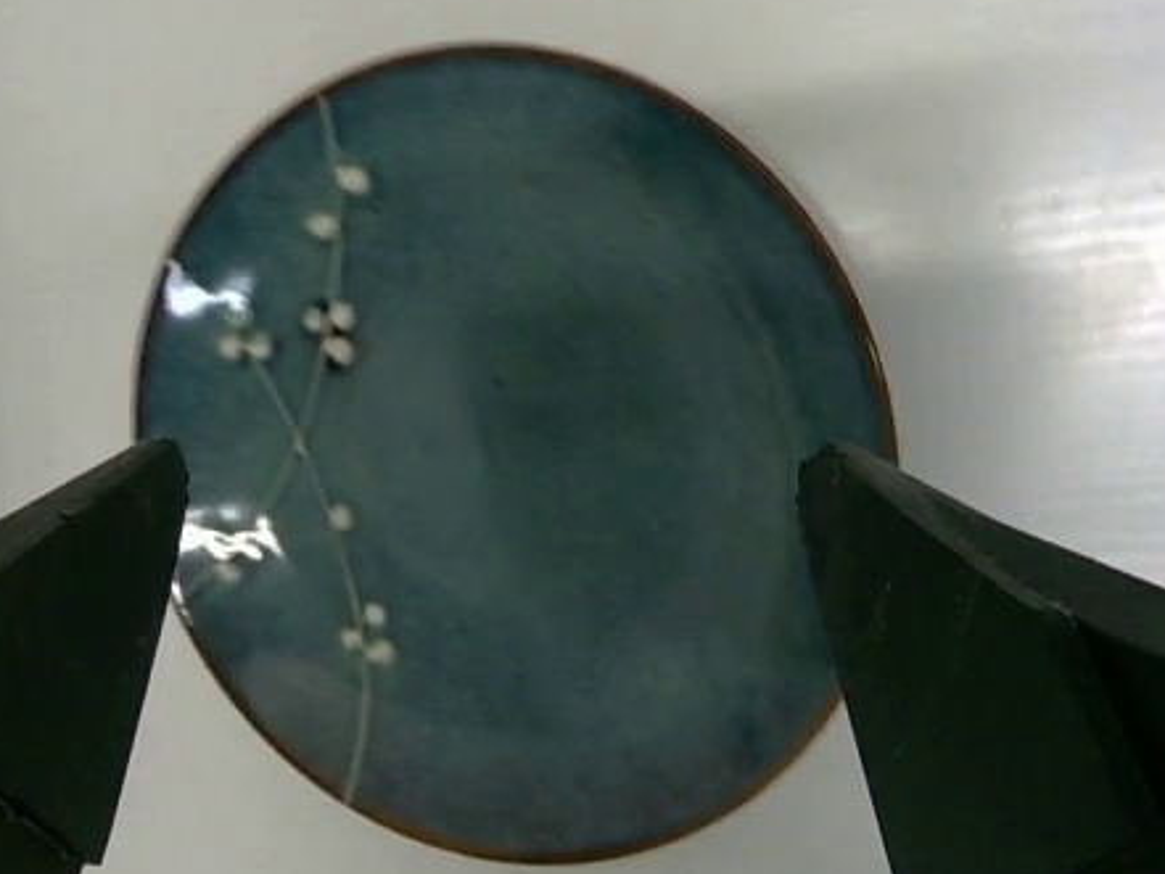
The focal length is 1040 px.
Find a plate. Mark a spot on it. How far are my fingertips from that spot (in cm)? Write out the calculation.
Where the fingertips would meet: at (488, 462), depth ≈ 14.9 cm
Plate: at (503, 352), depth ≈ 27.9 cm
Ahead = object depth − fingertip depth = 27.9 − 14.9 = 13.0 cm
Right of the fingertips ≈ 0.1 cm
Down from the fingertips ≈ -1.1 cm
Distance = √(ahead² + right² + down²) = √(13.0² + 0.1² + (-1.1)²) = 13.0 cm
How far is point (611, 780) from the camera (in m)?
0.265
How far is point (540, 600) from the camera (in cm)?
27.9
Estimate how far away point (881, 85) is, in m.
0.246
